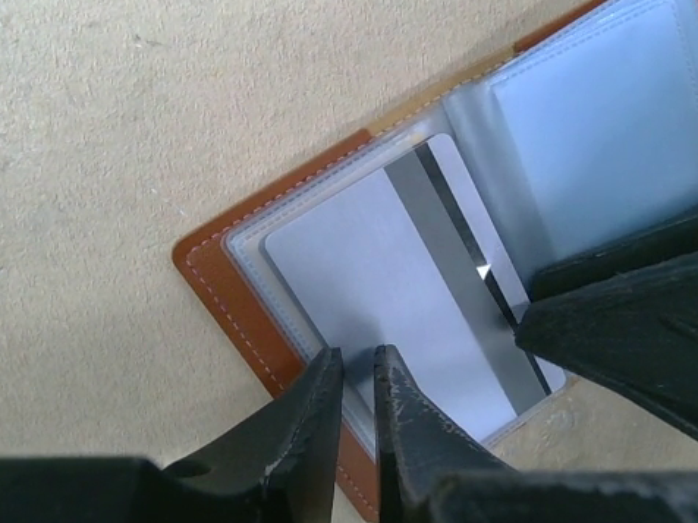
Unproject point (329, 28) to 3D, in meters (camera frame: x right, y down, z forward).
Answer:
(-0.005, -0.057, 0.139)

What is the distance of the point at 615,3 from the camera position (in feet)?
0.456

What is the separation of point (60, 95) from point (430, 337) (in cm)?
10.8

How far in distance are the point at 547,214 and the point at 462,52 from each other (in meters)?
0.049

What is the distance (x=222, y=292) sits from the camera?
148mm

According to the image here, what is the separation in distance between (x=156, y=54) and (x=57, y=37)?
2.0 centimetres

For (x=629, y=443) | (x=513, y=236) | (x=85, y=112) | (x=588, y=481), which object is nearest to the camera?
(x=588, y=481)

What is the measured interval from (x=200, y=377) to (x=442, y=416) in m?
0.082

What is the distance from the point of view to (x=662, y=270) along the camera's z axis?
124mm

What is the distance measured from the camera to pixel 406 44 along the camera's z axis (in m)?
0.143

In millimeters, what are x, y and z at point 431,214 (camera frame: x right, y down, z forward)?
(22, -12, 148)

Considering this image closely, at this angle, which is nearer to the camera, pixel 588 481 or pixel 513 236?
pixel 588 481

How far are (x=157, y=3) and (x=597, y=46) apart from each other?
0.107 metres

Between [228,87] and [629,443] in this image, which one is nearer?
[228,87]

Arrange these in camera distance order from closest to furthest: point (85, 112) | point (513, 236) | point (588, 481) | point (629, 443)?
point (588, 481) → point (85, 112) → point (513, 236) → point (629, 443)

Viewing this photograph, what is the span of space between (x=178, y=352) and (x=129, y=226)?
0.035 m

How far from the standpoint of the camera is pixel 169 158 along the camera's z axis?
0.139 meters

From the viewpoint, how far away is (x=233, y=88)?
0.453ft

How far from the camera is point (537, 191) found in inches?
5.90

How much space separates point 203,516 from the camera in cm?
4.4

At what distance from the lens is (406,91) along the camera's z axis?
0.480ft

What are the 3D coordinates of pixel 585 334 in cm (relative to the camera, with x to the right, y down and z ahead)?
(5.8, 1.8, 13.5)

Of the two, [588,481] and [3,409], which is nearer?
[588,481]
